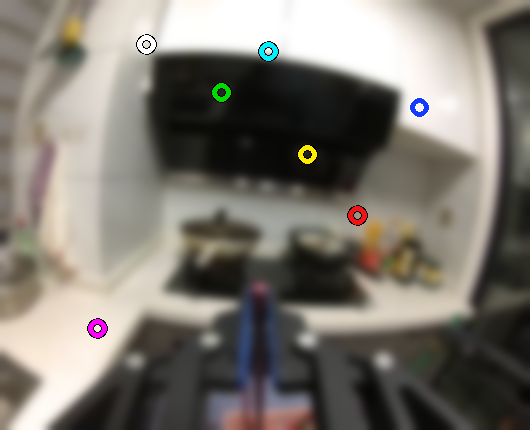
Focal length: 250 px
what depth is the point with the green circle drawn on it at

About 74.6 cm.

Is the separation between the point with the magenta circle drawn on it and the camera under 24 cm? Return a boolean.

False

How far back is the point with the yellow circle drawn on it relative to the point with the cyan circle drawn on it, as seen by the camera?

About 31.3 cm.

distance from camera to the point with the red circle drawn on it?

About 124.0 cm.

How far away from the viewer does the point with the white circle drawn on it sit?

About 62.8 cm.

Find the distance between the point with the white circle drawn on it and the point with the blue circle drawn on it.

About 102.3 cm.

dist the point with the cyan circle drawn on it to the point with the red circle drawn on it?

About 90.4 cm.

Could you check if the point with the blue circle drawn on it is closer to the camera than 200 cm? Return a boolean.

True

